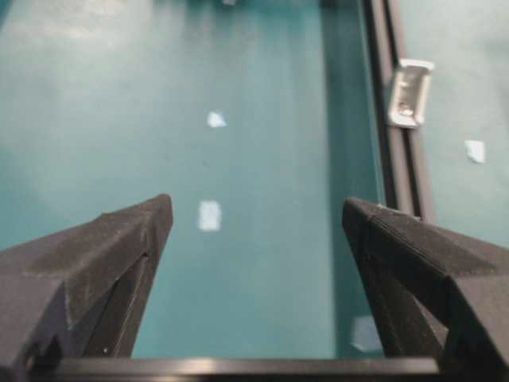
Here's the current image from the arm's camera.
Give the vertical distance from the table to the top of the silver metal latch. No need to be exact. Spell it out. six centimetres
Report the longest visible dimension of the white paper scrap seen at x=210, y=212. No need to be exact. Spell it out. two centimetres
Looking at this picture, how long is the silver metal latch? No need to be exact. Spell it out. four centimetres
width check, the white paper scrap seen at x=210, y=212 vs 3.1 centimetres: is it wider no
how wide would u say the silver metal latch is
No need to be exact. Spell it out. two centimetres
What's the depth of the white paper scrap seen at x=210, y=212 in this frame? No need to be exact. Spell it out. twenty-nine centimetres
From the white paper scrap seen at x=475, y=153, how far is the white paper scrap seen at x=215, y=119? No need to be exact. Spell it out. eighteen centimetres
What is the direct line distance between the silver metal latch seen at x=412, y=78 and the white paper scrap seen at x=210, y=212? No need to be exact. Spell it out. fourteen centimetres
